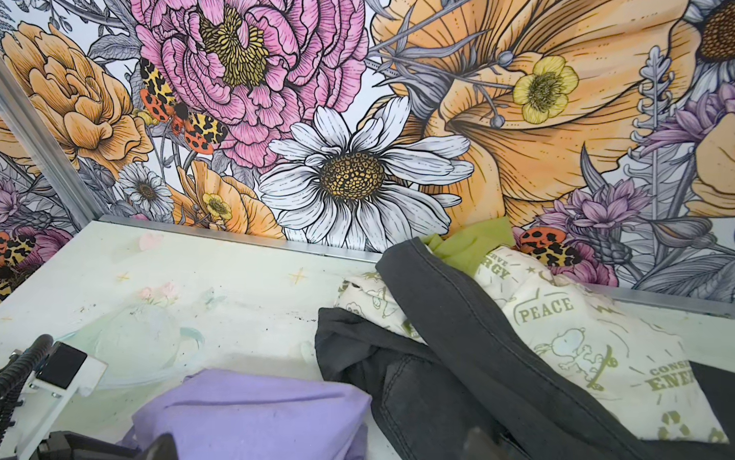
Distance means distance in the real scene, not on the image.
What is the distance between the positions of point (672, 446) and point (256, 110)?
1.844 ft

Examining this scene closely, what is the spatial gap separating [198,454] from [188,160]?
45.8 cm

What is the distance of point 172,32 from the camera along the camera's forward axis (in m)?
0.456

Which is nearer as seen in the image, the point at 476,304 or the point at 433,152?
the point at 476,304

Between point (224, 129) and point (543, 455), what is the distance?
1.766 ft

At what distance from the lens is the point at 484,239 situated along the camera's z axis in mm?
455

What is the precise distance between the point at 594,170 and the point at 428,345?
29.1cm

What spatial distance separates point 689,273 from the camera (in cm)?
51.9

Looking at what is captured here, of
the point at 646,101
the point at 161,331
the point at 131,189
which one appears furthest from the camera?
the point at 131,189

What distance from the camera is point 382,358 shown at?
0.400 metres

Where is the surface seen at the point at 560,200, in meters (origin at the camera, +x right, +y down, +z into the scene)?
(0.245, -0.033, 0.491)

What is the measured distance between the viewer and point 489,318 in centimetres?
36.8

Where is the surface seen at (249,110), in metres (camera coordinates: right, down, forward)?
(-0.179, -0.165, 0.502)

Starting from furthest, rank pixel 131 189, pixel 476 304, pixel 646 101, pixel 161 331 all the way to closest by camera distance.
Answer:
pixel 131 189 → pixel 161 331 → pixel 646 101 → pixel 476 304

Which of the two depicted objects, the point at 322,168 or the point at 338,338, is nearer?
the point at 338,338

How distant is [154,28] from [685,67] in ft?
1.992

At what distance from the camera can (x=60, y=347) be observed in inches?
10.13

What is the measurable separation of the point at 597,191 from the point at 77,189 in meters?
0.947

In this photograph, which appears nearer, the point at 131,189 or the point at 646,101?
the point at 646,101

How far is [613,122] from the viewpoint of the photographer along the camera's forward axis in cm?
42.4

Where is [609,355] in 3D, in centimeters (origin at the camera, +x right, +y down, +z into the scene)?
(21.7, 10.9, 34.1)

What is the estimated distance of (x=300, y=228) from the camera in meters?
0.625

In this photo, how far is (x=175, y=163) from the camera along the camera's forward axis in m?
0.598
